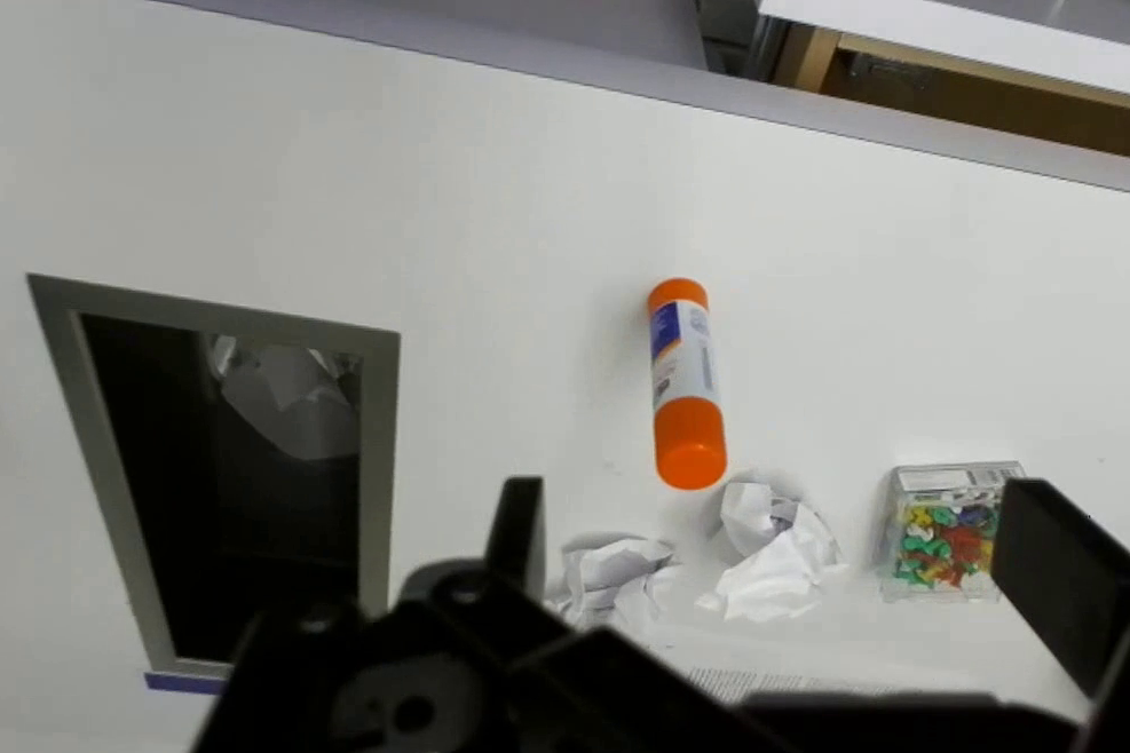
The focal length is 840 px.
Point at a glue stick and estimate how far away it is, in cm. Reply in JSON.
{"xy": [686, 381], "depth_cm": 32.6}
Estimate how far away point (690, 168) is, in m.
0.341
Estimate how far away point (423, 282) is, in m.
0.380
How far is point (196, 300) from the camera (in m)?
0.388
